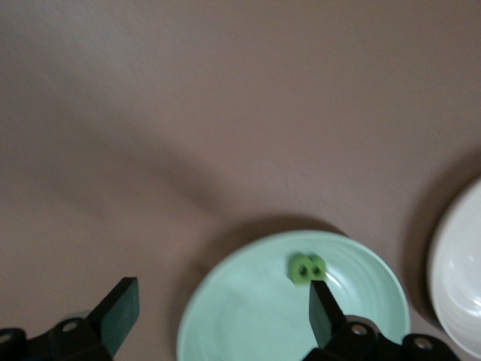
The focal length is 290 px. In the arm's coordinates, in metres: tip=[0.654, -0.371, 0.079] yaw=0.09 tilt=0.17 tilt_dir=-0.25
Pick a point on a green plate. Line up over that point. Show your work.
Green plate: pixel (248, 316)
Where the gripper would land: (215, 243)
Error right in the picture ≈ 0.027 m
Error up in the picture ≈ -0.068 m
Picture right, in the arm's axes = (cos(yaw), sin(yaw)) = (cos(0.09), sin(0.09)) = (0.996, 0.090)
Picture up, in the arm's axes = (-sin(yaw), cos(yaw)) = (-0.090, 0.996)
Move = error right · picture right + error up · picture up = 0.027 · (0.996, 0.090) + (-0.068) · (-0.090, 0.996) = (0.033, -0.065) m
Target = tip + move = (0.654, -0.371) + (0.033, -0.065) = (0.687, -0.436) m
Length of the move = √(0.033² + (-0.065)²) = 0.073 m
Lined up to begin with (within 0.02 m)? 0.073 ≥ 0.02, so no
